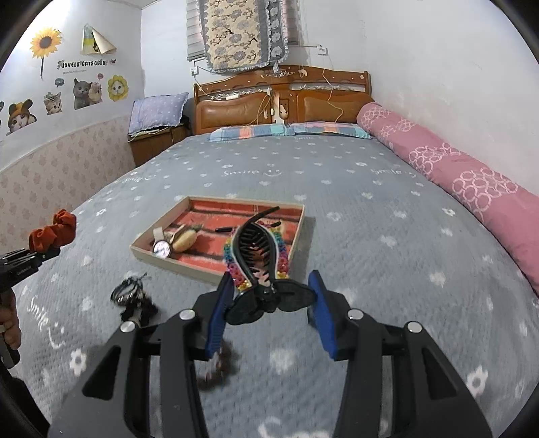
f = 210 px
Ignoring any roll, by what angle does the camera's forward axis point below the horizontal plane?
32 degrees
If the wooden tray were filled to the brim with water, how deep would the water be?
0.027 m
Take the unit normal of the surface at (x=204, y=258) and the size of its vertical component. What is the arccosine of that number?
1 degree
